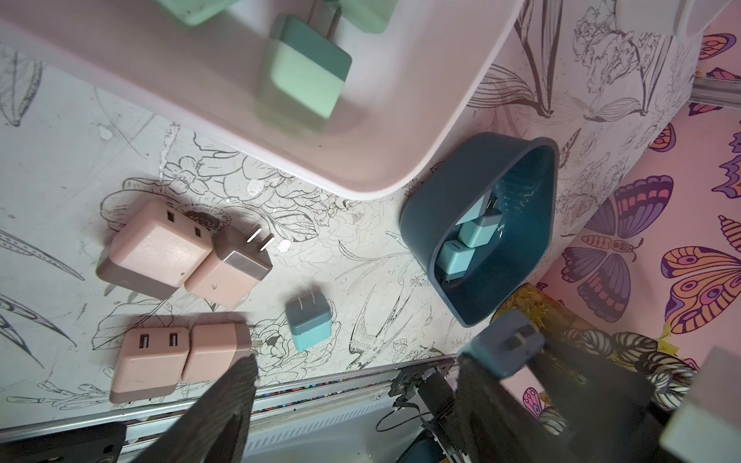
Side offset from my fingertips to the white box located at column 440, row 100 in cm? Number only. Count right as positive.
5.2
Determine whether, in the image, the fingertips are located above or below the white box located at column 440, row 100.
below
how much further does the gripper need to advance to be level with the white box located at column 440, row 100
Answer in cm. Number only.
11.9
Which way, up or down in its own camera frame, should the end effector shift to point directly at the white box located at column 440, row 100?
up
